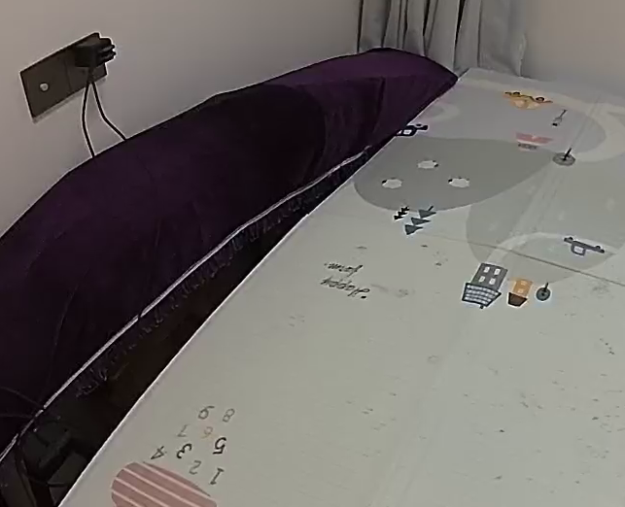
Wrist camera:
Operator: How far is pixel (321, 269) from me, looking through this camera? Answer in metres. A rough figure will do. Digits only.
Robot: 0.96
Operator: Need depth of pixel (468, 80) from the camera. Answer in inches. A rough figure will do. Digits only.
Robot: 62
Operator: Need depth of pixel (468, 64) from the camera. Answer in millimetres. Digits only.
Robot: 1629
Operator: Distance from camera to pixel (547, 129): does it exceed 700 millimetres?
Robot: Yes
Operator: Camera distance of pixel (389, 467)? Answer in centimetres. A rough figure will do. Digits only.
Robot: 66
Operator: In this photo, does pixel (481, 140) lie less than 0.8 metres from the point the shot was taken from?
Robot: No
